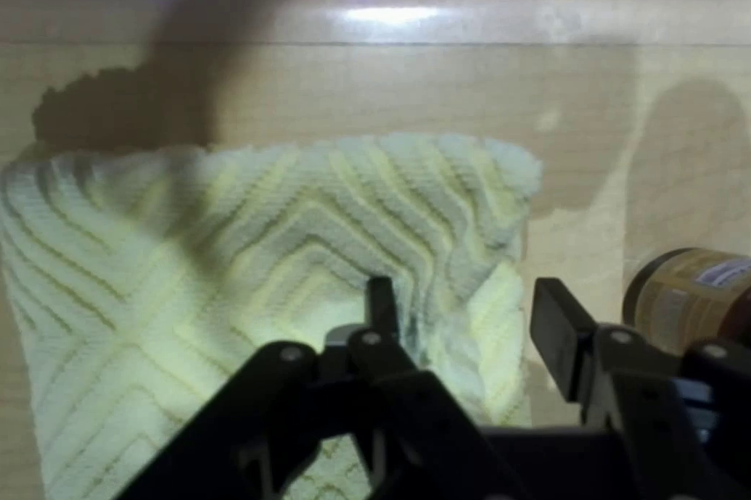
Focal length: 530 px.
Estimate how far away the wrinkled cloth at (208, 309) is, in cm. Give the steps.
Actual span ~ 15.6 cm
Endpoints: (22, 346), (523, 249)
Span in the image = sqrt((523 - 22)**2 + (346 - 249)**2) = 510 px
Depth = focal length * actual span / span in the image = 530 * 15.6 / 510 = 16.2 cm
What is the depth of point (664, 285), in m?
0.18
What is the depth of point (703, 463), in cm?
7.8
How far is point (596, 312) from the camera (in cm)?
20.1
